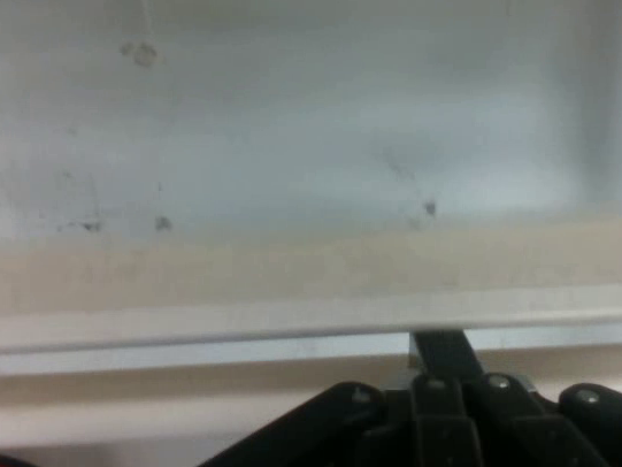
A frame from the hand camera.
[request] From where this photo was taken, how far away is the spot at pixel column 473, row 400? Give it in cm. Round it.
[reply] 13 cm
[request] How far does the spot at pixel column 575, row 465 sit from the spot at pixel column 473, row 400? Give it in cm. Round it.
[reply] 3 cm
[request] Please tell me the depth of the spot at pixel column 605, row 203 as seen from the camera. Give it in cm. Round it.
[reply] 25 cm
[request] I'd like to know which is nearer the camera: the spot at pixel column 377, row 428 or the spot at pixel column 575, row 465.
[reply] The spot at pixel column 575, row 465
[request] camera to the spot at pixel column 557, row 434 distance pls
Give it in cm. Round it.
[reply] 11 cm
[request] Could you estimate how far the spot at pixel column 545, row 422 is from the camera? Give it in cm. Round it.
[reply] 11 cm
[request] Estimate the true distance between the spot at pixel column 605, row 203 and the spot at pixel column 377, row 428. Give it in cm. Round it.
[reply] 16 cm
